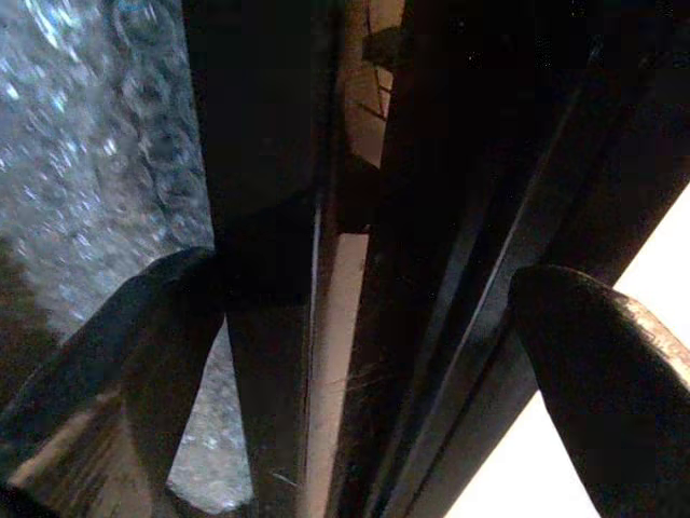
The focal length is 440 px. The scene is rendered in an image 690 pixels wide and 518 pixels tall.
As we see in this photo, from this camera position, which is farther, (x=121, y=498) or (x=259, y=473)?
(x=259, y=473)

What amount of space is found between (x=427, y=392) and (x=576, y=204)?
7.5 cm

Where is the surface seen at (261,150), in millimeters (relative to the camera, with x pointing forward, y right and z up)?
(69, -13, 16)

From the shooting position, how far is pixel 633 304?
70 millimetres

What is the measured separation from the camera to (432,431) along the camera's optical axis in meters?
0.142

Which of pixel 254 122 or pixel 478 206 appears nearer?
pixel 254 122

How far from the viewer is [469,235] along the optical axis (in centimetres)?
10.4

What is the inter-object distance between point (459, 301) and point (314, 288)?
0.045 meters

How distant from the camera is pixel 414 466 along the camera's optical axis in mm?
161

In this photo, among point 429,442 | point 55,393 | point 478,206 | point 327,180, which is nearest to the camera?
point 55,393

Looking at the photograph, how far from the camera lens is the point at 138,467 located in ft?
0.203

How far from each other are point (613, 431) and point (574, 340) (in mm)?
16

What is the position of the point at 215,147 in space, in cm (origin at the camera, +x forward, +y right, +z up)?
(6.9, -2.1, 1.7)

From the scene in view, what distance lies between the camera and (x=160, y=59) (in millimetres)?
73

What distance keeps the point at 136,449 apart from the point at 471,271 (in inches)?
3.15

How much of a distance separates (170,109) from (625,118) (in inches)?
3.16

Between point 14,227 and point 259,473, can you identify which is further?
point 259,473

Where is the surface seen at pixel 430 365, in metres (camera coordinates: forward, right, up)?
(0.131, 0.026, -0.033)

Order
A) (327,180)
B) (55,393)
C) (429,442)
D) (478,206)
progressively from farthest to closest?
(429,442) → (478,206) → (327,180) → (55,393)

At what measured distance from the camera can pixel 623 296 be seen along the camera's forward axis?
72mm

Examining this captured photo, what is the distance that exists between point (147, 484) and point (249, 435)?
0.225 feet

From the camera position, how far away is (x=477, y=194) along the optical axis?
9.7 centimetres

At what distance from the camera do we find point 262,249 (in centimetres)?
8.1
